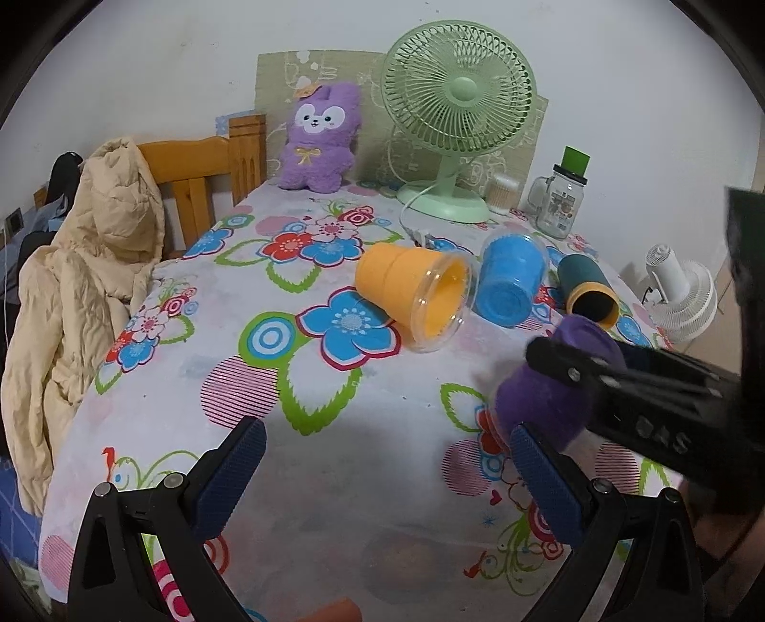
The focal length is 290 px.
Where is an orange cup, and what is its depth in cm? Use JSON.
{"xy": [426, 288], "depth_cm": 18.7}
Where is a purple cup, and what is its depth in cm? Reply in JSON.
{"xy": [530, 396], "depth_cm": 14.8}
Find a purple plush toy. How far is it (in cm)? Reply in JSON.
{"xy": [317, 156], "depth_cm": 42.3}
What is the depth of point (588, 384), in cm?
9.8
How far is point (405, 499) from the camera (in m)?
0.14
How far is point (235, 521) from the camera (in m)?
0.12
